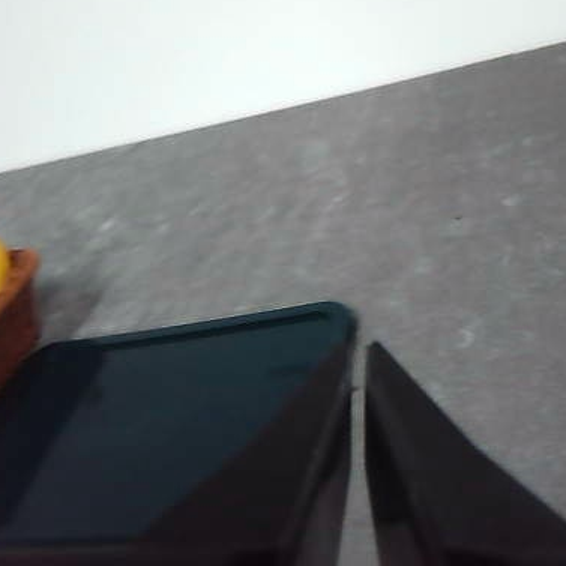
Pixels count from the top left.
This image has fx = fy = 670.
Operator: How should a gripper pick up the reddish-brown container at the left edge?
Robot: Grip its rim gently and keep it level.
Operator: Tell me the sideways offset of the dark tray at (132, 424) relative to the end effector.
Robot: 13.9 centimetres left
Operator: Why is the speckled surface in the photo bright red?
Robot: It isn't red; it's grey.
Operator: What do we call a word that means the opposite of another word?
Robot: A word with the opposite meaning is called an antonym.
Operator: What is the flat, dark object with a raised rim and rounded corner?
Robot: It looks like a shallow tray.
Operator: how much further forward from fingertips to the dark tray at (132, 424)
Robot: 24.4 centimetres
